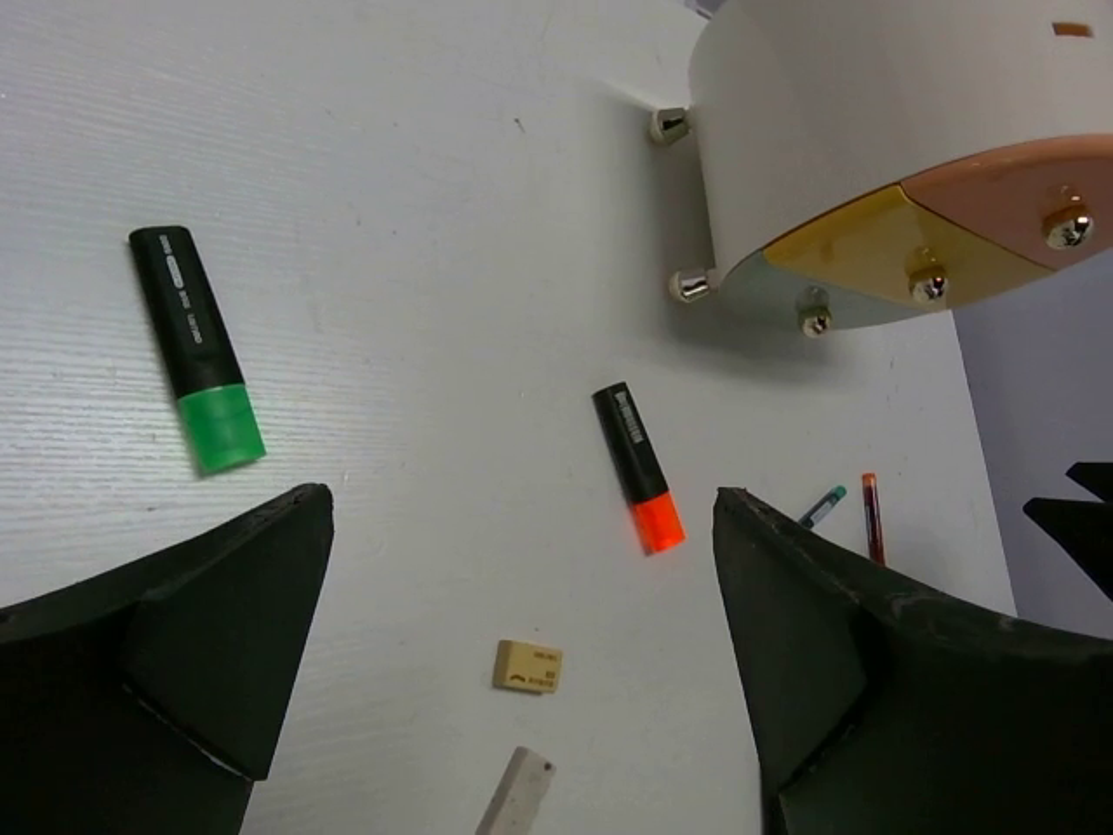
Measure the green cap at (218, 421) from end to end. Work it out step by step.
Physical size ≈ 3.2 cm
Endpoints: (209, 390), (232, 464)
Size in the image = √((232 - 209)² + (464 - 390)²) = 77 px
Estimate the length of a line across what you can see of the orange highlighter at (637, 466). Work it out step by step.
Physical size ≈ 10.5 cm
Endpoints: (609, 386), (667, 548)
Size in the image = √((667 - 609)² + (548 - 386)²) = 172 px
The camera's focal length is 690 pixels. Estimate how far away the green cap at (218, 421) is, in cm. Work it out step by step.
Depth = focal length · physical size / size in the image = 690 · 3.2 / 77 = 28.7 cm
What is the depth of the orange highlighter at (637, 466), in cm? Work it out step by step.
Depth = focal length · physical size / size in the image = 690 · 10.5 / 172 = 42.1 cm
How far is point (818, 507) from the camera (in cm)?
53.3
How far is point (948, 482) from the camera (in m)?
0.676
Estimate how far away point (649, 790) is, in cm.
38.8
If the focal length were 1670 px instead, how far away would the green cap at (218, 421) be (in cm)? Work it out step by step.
Depth = focal length · physical size / size in the image = 1670 · 3.2 / 77 = 69.4 cm
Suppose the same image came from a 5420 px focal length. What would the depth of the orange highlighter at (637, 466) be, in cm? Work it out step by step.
Depth = focal length · physical size / size in the image = 5420 · 10.5 / 172 = 330.9 cm
